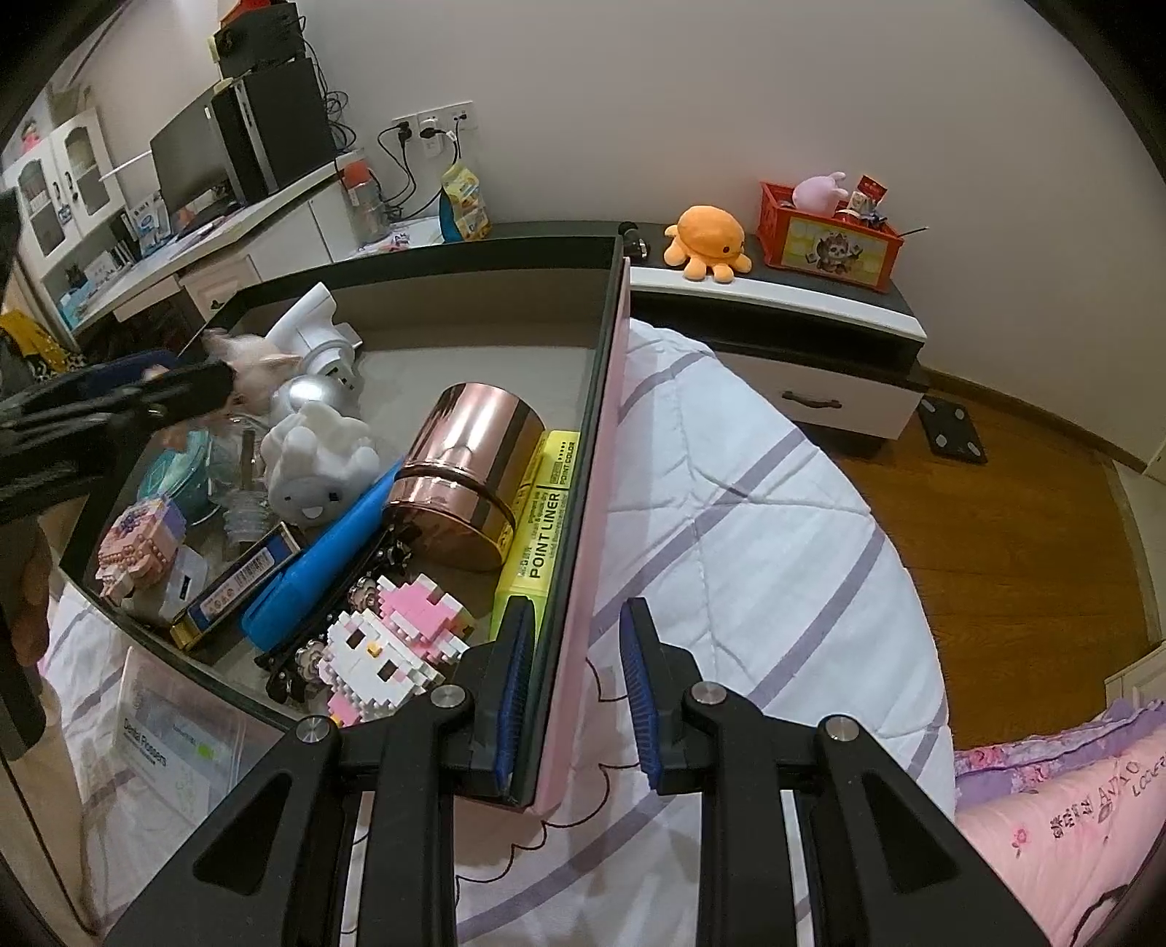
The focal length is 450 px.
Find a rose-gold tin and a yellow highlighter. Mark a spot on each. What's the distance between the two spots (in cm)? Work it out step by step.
Rose-gold tin: pixel (459, 488), depth ~ 13.4 cm
Yellow highlighter: pixel (528, 570), depth ~ 14.4 cm
Offset across the image ~ 3.3 cm
Depth offset = 14.4 - 13.4 = 1.0 cm
Total distance = sqrt(offset across the image**2 + depth offset**2) = sqrt(3.3**2 + 1.0**2) = 3.4 cm
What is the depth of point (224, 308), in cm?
22.6
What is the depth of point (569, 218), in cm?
105.1
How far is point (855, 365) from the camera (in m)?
0.82
